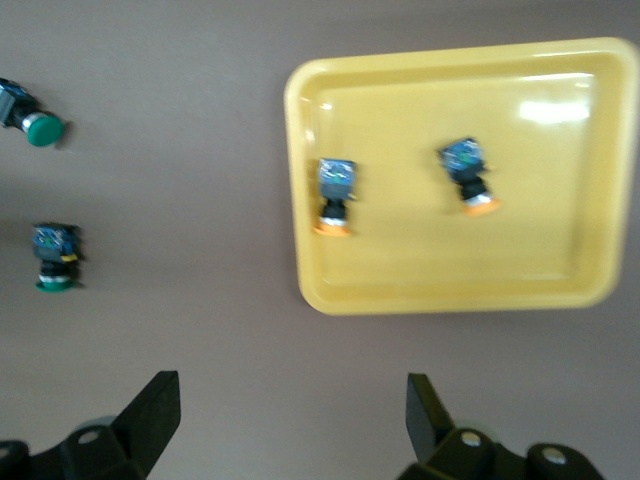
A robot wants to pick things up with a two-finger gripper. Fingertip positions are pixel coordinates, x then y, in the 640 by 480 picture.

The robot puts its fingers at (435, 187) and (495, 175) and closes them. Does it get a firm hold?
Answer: Yes

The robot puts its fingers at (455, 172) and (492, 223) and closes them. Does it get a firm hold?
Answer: No

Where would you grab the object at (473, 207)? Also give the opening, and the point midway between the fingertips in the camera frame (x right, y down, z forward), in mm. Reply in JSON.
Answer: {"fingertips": [[440, 186], [490, 165]], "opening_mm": 55, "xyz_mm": [151, -69, 408]}

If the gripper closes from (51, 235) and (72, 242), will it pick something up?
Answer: No

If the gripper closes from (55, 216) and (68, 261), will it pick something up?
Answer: No

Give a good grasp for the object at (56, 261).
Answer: [[28, 228], [94, 242]]

